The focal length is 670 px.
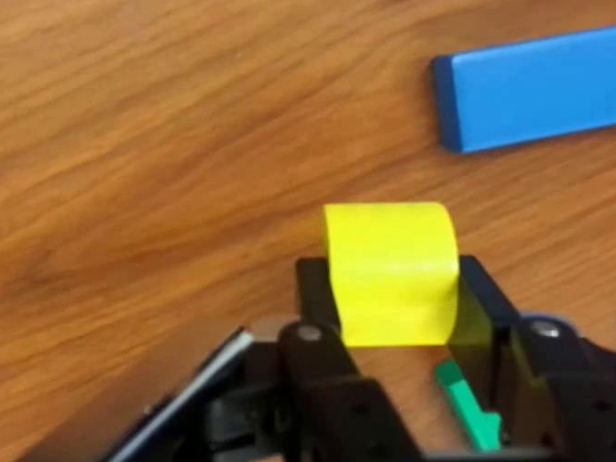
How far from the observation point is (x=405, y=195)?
222 mm

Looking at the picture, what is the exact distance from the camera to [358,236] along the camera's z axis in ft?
0.541

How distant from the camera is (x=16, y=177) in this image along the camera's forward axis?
0.198 metres

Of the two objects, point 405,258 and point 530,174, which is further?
point 530,174

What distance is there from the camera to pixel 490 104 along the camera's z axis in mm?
200

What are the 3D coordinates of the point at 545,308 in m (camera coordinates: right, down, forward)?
(0.084, 0.027, 0.240)

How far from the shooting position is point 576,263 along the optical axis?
238 millimetres

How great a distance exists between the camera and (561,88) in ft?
0.663

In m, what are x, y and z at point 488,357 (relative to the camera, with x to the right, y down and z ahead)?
(0.037, 0.026, 0.140)

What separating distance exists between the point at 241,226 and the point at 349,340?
65 mm

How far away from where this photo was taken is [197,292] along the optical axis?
21.5 cm

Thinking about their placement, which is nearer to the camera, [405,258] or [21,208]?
[405,258]

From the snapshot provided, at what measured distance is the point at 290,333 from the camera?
128mm

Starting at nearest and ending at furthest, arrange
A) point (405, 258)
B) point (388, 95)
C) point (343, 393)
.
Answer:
point (343, 393)
point (405, 258)
point (388, 95)

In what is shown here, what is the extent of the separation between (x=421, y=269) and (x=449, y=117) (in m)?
0.067

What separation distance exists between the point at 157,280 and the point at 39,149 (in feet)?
0.175

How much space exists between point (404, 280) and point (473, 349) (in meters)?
0.022

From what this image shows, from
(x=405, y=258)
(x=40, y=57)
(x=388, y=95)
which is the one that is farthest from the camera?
(x=388, y=95)

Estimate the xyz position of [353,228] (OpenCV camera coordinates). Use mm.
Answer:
(11, -1, 167)

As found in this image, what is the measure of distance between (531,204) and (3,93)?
0.171 m

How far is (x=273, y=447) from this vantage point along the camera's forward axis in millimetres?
123

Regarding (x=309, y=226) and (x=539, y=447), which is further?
(x=309, y=226)
